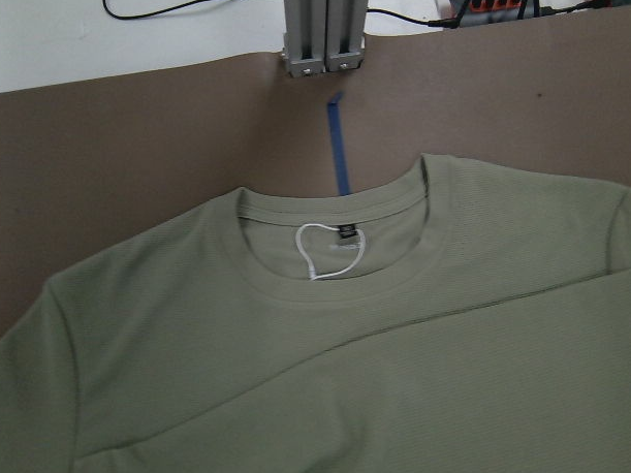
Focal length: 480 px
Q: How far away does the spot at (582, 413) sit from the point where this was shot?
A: Close to 358 mm.
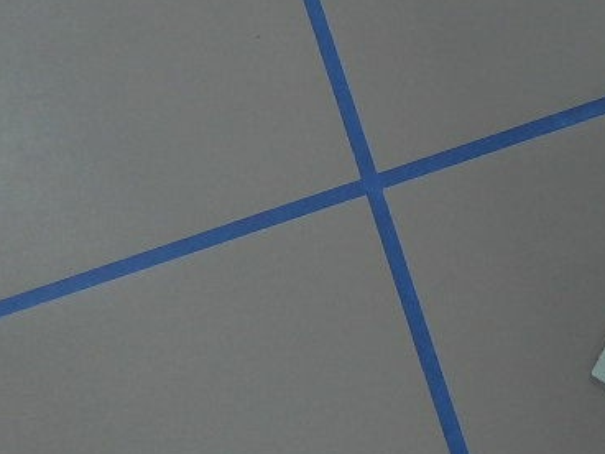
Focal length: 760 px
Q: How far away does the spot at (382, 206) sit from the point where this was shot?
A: Close to 456 mm.
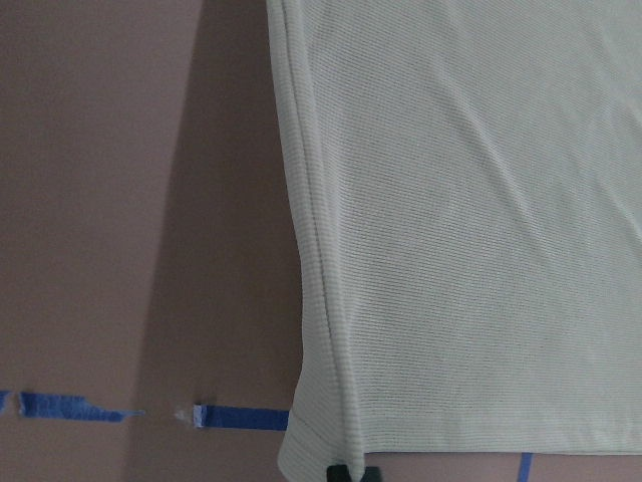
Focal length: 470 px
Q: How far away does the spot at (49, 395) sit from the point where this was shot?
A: Close to 193 mm.
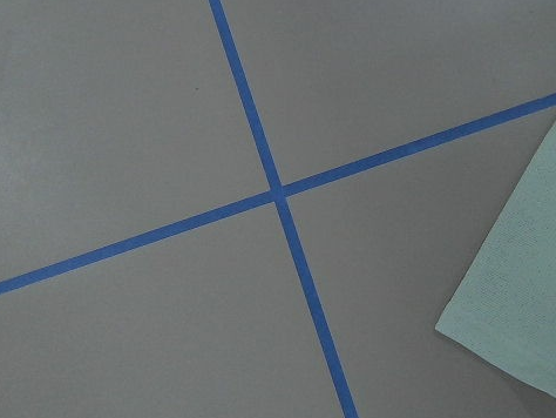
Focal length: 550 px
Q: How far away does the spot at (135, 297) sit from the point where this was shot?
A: Close to 464 mm.
